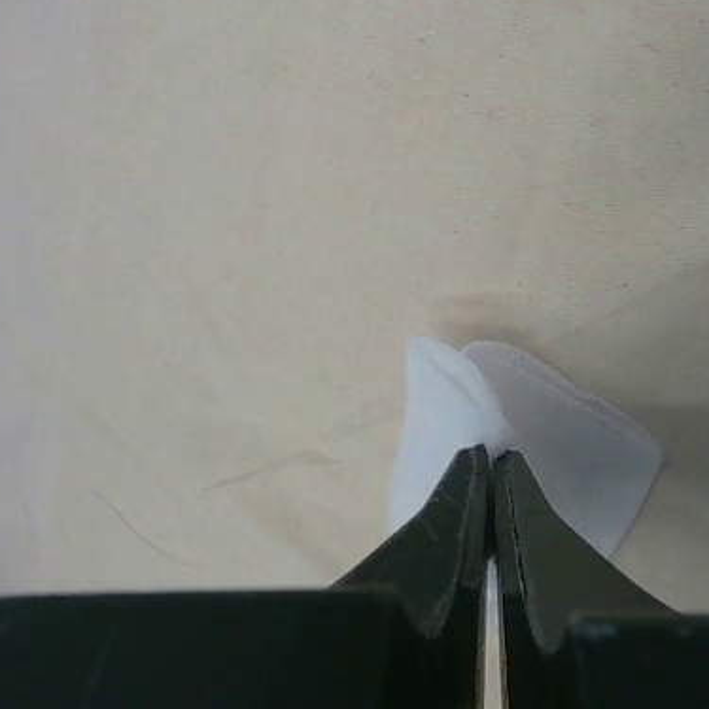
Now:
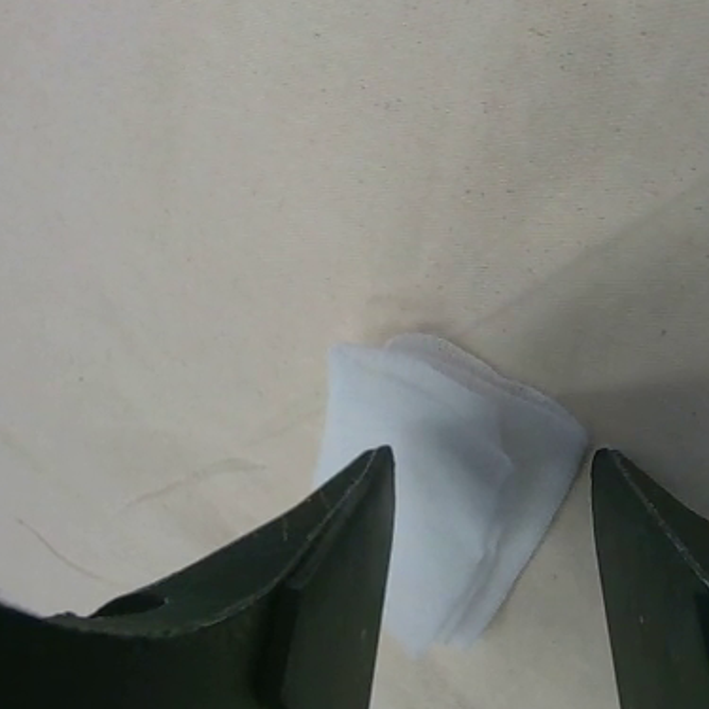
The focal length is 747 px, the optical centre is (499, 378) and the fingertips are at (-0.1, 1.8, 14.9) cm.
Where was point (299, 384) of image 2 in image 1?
[381, 383]
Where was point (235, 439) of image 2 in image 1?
[313, 433]
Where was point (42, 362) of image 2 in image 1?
[131, 345]
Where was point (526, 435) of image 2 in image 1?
[599, 449]
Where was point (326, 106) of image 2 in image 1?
[427, 112]
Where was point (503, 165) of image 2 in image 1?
[606, 179]
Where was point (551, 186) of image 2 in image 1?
[654, 202]
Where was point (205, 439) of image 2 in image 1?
[284, 431]
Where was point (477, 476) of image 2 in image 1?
[548, 485]
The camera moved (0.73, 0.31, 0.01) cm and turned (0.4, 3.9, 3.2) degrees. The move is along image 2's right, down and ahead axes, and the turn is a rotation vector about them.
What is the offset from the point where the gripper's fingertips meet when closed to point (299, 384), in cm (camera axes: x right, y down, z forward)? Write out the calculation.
In image 1: (381, 383)
Lens distortion: small
With the camera's turn undone = (381, 383) rotated by (-0.4, -3.9, -3.2) degrees = (329, 396)
Shift in x = 329 − 299 = 30 px
Pixels from centre = 329 − 499 = -170 px
Depth = (focal length × move right − pixels from centre × move ahead) / shift = (747 × 0.73 − (-170) × 0.01) / 30 = (545.31 − (-1.7)) / 30 = 547.01 / 30 = 18.2 cm
Right of the camera = (x − centre x) × depth / focal length = (299 − 499) × 18.2 / 747 = -4.9 cm
Down from the camera = (y − centre y) × depth / focal length = (384 − 378) × 18.2 / 747 = 0.1 cm
From the fingertips = (right, down, depth) − fingertips = (-4.9, 0.1, 18.2) − (-0.1, 1.8, 14.9) = (-4.8, -1.7, 3.3) cm
Between the fingers? no
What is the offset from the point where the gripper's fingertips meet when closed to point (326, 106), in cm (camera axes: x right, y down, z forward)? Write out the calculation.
In image 1: (427, 112)
Lens distortion: small
With the camera's turn undone = (427, 112) rotated by (-0.4, -3.9, -3.2) degrees = (361, 121)
Shift in x = 361 − 326 = 35 px
Pixels from centre = 361 − 499 = -138 px
Depth = (focal length × move right − pixels from centre × move ahead) / shift = (747 × 0.73 − (-138) × 0.01) / 35 = (545.31 − (-1.38)) / 35 = 546.69 / 35 = 15.6 cm
Right of the camera = (x − centre x) × depth / focal length = (326 − 499) × 15.6 / 747 = -3.6 cm
Down from the camera = (y − centre y) × depth / focal length = (106 − 378) × 15.6 / 747 = -5.7 cm
From the fingertips = (right, down, depth) − fingertips = (-3.6, -5.7, 15.6) − (-0.1, 1.8, 14.9) = (-3.5, -7.5, 0.7) cm
Between the fingers? no
